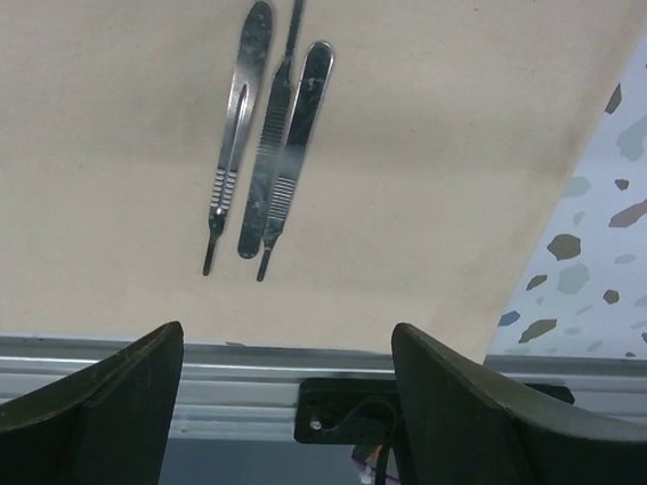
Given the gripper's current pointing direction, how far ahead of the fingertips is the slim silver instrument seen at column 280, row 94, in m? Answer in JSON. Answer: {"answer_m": 0.098}
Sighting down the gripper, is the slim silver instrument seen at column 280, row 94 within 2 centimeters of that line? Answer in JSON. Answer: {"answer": false}
